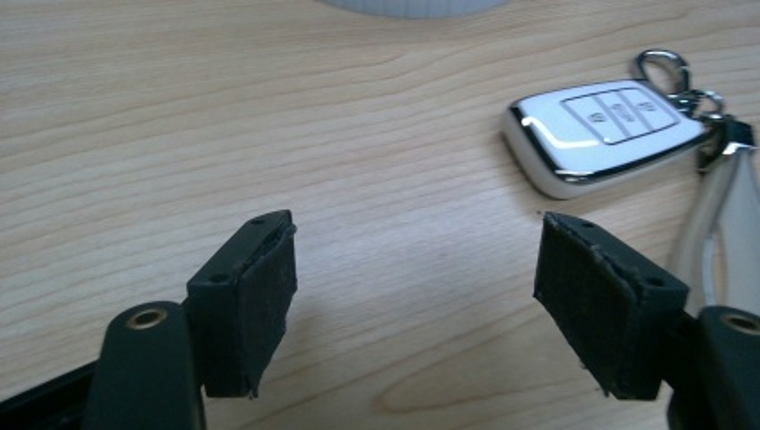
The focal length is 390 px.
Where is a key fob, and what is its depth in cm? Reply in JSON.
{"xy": [590, 133], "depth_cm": 13.5}
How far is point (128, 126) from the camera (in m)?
0.144
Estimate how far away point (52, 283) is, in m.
0.114
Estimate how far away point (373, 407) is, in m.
0.104
